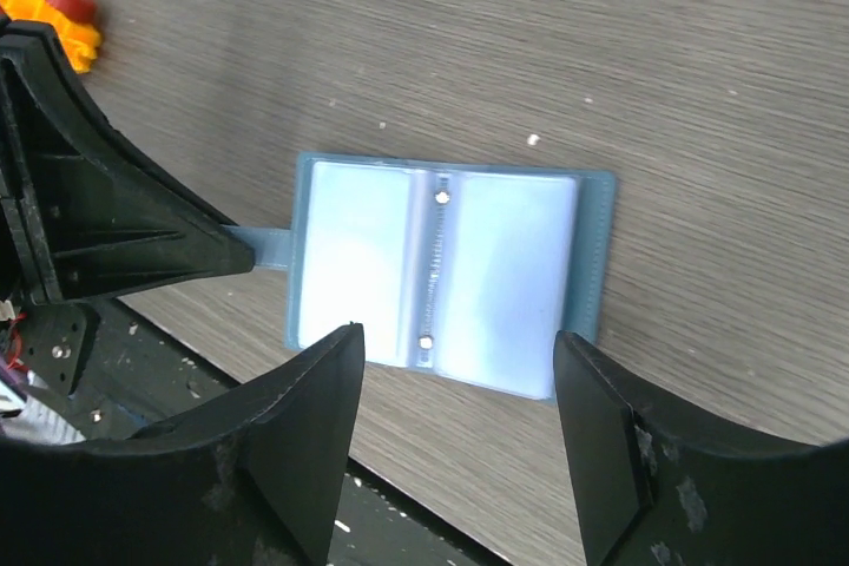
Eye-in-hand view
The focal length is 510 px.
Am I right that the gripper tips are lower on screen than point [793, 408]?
no

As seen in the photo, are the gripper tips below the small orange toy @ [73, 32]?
yes

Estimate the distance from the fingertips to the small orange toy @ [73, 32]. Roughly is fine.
35 cm

